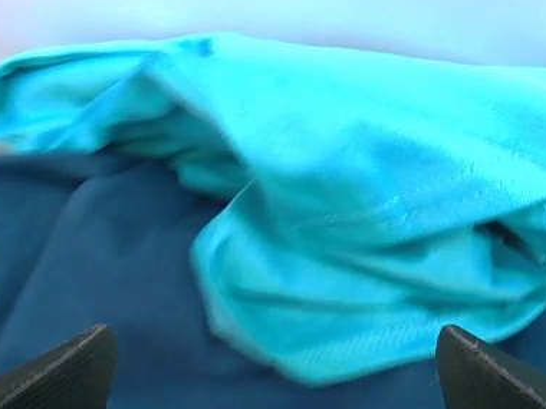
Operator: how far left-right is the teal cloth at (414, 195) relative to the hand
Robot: 4.5 cm to the right
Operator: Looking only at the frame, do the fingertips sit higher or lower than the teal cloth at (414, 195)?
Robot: lower
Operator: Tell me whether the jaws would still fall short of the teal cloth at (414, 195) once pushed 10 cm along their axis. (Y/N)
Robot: N
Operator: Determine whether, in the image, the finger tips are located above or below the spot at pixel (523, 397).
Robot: above
